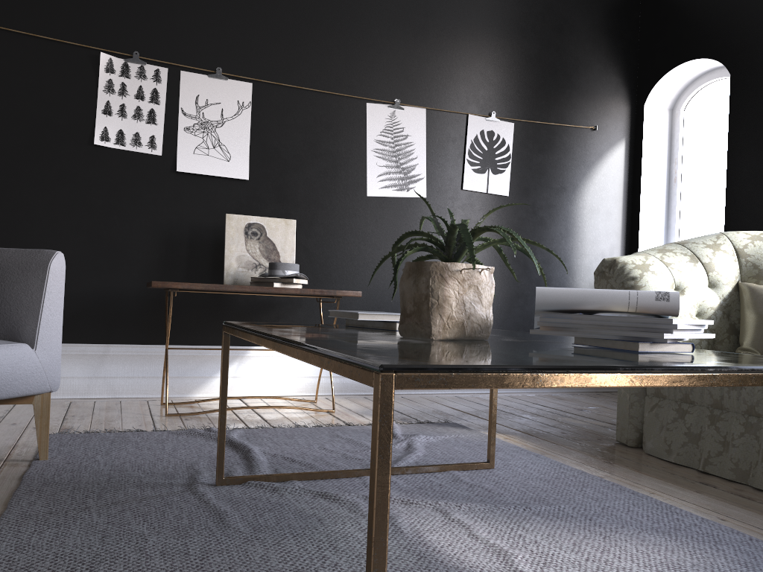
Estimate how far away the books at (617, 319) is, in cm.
159.5
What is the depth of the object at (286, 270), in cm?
387.7
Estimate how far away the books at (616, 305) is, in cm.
166.5
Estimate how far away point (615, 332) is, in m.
1.60
